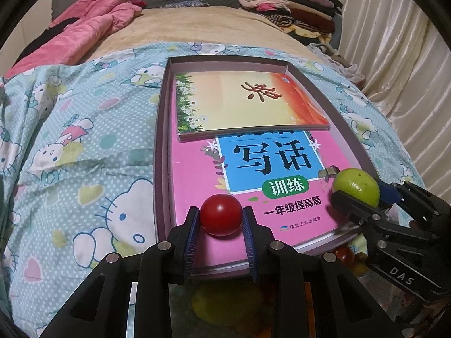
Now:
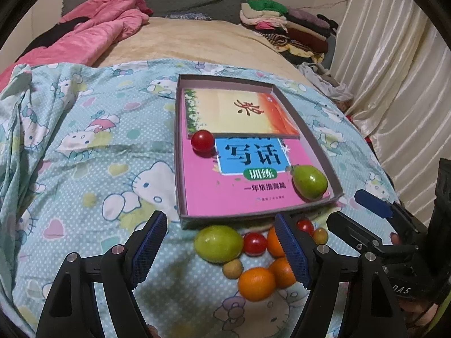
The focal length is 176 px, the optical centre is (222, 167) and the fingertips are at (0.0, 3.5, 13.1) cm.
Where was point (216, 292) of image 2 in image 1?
out of view
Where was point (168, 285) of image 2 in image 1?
out of view
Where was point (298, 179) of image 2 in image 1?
[338, 190]
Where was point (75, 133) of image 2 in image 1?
[46, 148]
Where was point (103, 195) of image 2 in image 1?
[70, 234]
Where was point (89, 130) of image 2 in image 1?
[60, 142]
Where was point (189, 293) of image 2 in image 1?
out of view
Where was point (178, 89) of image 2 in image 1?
[167, 75]
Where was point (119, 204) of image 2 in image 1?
[89, 247]
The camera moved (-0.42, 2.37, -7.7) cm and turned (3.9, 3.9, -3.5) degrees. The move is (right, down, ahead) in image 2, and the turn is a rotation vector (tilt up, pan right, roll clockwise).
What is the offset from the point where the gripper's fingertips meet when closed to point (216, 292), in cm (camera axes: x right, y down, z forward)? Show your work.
In image 1: out of view, so can't triangulate
Depth ≈ 14.3 cm
Right of the camera ≈ -0.6 cm
Down from the camera ≈ 12.5 cm
From the fingertips = (right, down, depth) - fingertips = (-0.6, 12.5, 14.3) - (0.0, 3.5, 13.1) = (-0.6, 9.0, 1.2) cm
Would the fingertips close on that exact spot? no
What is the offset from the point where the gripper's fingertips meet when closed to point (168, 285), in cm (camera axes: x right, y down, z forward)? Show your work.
In image 1: out of view, so can't triangulate
Depth ≈ 13.0 cm
Right of the camera ≈ -5.0 cm
Down from the camera ≈ 10.9 cm
From the fingertips = (right, down, depth) - fingertips = (-5.0, 10.9, 13.0) - (0.0, 3.5, 13.1) = (-5.0, 7.4, -0.1) cm
Would the fingertips close on that exact spot? no
